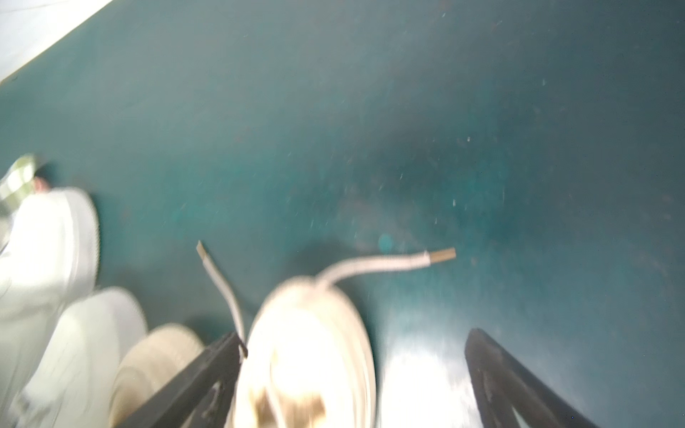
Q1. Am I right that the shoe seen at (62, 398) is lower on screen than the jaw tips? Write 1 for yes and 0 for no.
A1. 1

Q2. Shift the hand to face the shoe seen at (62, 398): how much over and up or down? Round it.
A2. left 28 cm; down 17 cm

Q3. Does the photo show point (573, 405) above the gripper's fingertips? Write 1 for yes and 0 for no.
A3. 0

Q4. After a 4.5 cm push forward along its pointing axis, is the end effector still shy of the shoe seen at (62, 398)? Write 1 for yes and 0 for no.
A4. 1

